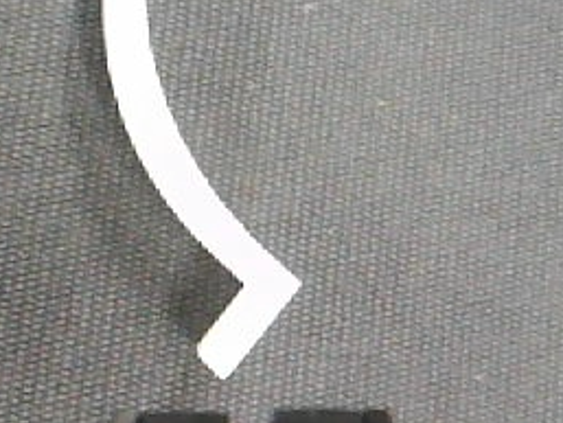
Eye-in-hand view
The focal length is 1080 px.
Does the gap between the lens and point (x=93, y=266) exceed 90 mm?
yep

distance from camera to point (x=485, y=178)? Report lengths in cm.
Close to 25.4 cm.

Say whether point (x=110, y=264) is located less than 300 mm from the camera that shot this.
yep

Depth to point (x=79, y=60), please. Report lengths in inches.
Around 9.1 in.

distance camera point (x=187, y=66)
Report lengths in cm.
23.8 cm from the camera.

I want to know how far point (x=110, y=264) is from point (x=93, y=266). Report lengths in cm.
Best guess: 0.4 cm.

